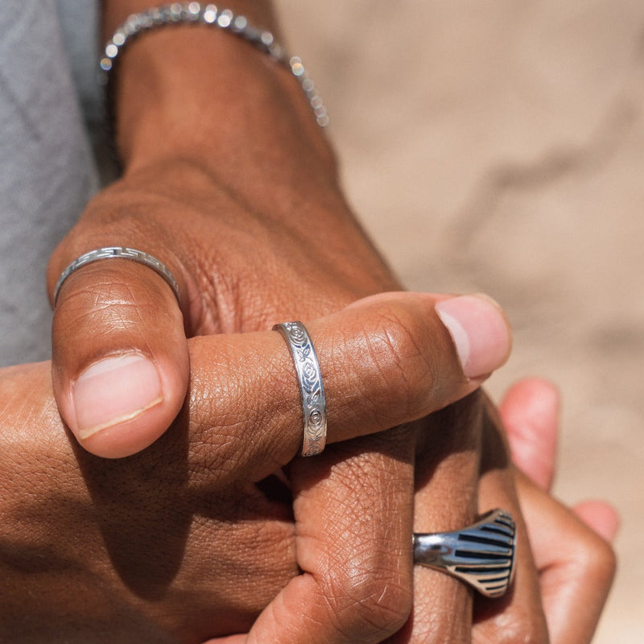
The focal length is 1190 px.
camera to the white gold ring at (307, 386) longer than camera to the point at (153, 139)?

No

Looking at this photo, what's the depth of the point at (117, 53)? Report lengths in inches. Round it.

10 inches

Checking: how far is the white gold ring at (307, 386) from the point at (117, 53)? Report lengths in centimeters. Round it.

11 centimeters

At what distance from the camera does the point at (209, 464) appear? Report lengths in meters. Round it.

0.18 meters

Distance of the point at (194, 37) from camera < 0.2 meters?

No

